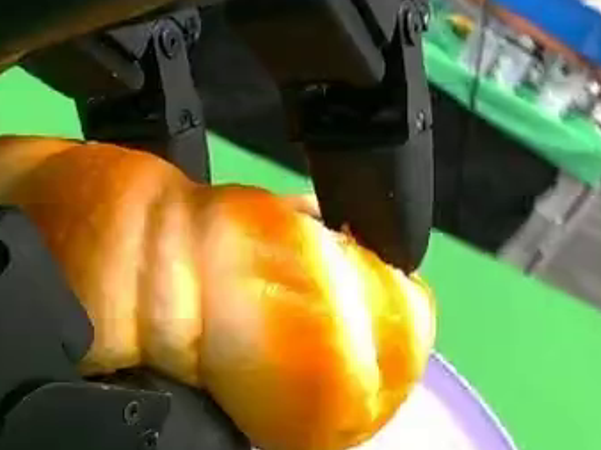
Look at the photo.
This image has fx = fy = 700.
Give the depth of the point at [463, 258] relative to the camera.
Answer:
23.4 inches
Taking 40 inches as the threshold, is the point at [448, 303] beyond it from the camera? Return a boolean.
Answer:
false
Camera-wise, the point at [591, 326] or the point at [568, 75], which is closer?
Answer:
the point at [591, 326]
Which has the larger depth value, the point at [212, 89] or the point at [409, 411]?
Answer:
the point at [212, 89]
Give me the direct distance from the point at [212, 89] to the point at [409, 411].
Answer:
28.3 inches
